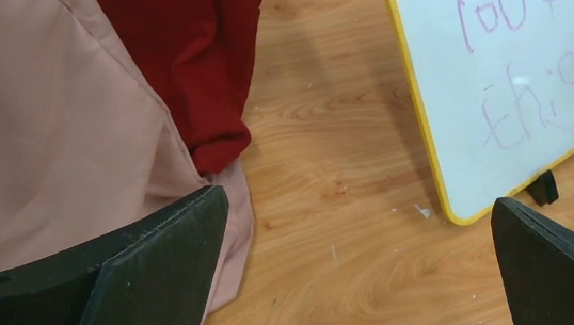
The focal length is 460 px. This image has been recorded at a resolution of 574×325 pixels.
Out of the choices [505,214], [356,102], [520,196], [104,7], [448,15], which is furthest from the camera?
[356,102]

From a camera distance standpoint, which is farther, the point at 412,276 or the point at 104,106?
the point at 412,276

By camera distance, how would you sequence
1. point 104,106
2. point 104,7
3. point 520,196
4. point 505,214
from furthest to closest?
point 520,196 → point 104,7 → point 104,106 → point 505,214

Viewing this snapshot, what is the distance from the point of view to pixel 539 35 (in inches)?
14.15

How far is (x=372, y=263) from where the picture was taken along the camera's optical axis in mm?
397

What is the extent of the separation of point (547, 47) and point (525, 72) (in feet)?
0.110

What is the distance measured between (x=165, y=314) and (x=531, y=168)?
378 millimetres

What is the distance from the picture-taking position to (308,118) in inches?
19.22

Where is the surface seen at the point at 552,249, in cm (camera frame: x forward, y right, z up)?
(9.4, 5.8, -2.0)

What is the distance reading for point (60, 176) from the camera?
0.942 feet

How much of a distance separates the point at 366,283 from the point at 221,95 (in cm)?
21.1

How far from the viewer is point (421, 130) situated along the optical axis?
1.124ft

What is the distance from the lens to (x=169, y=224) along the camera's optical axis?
4.51 inches

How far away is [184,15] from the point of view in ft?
1.317

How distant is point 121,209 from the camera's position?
325 mm

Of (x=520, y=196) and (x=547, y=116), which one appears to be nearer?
(x=547, y=116)

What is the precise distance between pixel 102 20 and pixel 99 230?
134 millimetres

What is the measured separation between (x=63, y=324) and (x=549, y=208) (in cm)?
43.9

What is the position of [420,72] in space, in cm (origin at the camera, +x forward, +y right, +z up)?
(32.6, 9.8, 6.6)

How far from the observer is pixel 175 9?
395 mm

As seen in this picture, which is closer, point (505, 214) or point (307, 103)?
point (505, 214)

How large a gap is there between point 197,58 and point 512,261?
357mm

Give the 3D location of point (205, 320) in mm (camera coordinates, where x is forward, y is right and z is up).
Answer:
(384, -63, -125)
